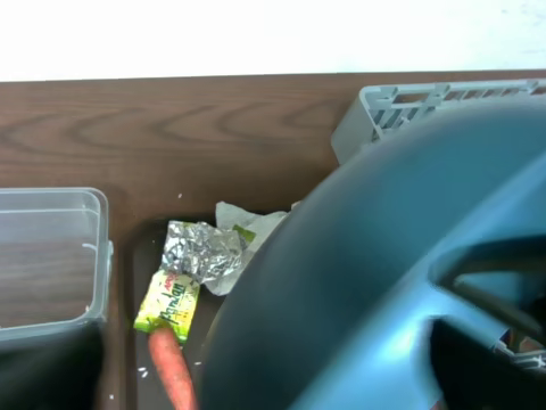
Input: Determine the left-right offset of the carrot from the fingertips. A rough figure will do.
Output: 0.10 m to the left
Input: How far past the fingertips, in the pointing direction, is the carrot? A rough figure will do.
Output: 0.19 m
